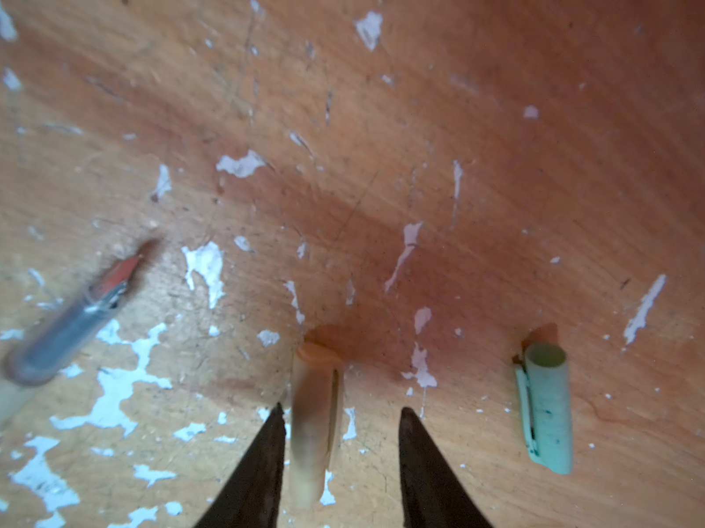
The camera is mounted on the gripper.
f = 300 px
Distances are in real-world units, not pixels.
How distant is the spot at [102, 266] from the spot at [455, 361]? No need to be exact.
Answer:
12 centimetres
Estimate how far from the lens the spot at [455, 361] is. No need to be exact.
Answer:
11 centimetres
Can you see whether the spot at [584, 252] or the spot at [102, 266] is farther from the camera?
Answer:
the spot at [584, 252]
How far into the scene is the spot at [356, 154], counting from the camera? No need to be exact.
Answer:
8 centimetres
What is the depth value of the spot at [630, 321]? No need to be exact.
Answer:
12 centimetres
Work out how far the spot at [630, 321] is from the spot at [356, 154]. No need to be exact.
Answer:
13 centimetres
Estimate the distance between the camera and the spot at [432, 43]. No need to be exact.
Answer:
7 centimetres
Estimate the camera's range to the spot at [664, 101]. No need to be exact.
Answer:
9 centimetres
